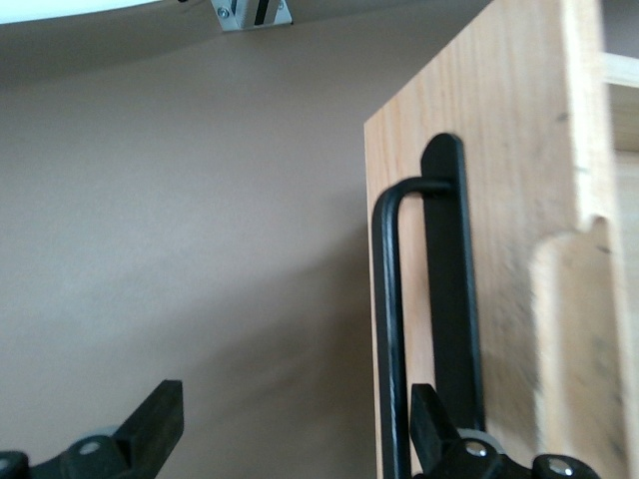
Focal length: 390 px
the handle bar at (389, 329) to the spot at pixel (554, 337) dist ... 2.1 in
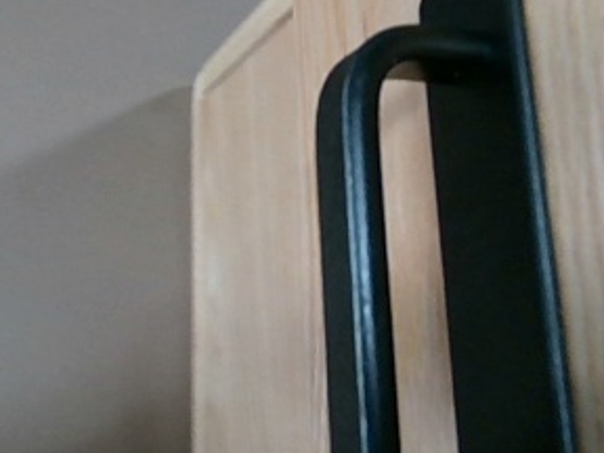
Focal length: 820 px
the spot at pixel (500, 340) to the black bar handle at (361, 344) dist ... 1.3 in
